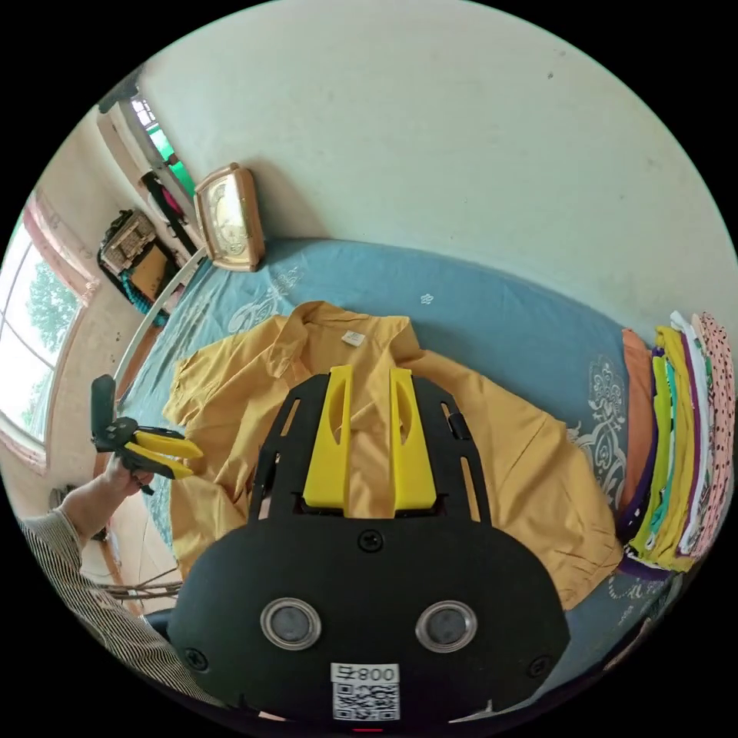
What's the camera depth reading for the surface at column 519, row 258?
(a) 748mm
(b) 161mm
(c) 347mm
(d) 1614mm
c
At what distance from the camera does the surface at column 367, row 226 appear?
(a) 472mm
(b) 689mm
a
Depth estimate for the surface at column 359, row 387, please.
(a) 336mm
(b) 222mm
a
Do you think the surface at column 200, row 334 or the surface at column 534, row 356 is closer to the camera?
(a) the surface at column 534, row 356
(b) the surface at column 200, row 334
a
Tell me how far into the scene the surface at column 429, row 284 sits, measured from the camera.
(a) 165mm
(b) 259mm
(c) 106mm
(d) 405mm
d
